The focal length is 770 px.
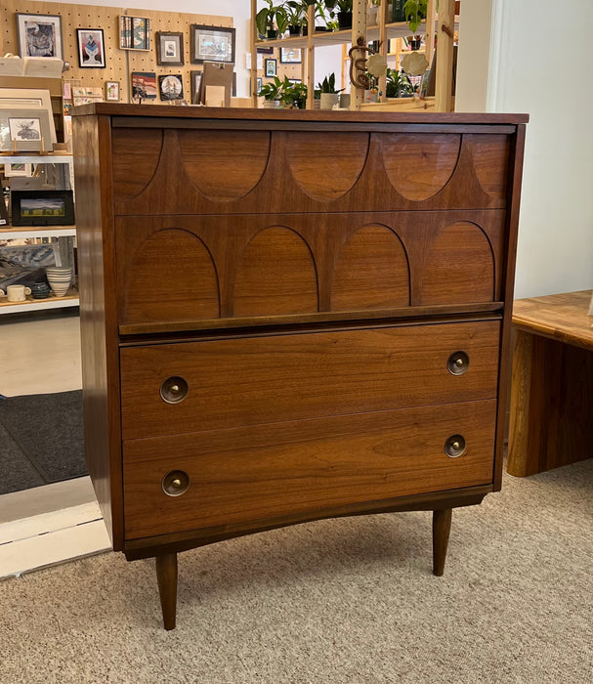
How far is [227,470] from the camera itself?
1669mm

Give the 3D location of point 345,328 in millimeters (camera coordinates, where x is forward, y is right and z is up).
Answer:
(1713, 108, 29)

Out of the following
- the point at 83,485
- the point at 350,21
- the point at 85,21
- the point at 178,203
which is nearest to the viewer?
the point at 178,203

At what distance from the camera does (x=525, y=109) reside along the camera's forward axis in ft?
8.73

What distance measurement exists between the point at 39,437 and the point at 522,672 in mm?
2044

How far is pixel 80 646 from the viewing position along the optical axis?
1.72 meters

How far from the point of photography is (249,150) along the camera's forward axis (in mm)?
1551

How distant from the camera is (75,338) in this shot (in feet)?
15.0

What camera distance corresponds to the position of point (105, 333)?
1524 mm

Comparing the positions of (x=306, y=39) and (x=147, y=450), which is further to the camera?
(x=306, y=39)

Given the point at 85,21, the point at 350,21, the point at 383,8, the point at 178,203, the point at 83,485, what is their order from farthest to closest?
the point at 85,21
the point at 350,21
the point at 383,8
the point at 83,485
the point at 178,203

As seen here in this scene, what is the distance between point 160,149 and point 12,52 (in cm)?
683

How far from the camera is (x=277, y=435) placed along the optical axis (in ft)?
5.56

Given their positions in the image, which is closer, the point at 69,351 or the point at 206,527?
the point at 206,527

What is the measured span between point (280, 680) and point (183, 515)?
0.40m

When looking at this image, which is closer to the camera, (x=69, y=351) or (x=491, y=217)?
(x=491, y=217)

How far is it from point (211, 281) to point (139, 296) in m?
0.15

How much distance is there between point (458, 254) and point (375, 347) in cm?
29

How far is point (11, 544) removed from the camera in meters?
2.17

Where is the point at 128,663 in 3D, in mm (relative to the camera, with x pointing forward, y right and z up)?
(1670, -362, -694)

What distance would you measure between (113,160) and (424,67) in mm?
1995

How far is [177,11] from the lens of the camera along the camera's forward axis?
26.6 feet

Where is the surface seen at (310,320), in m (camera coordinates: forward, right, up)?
(1.68, 0.03, 0.05)
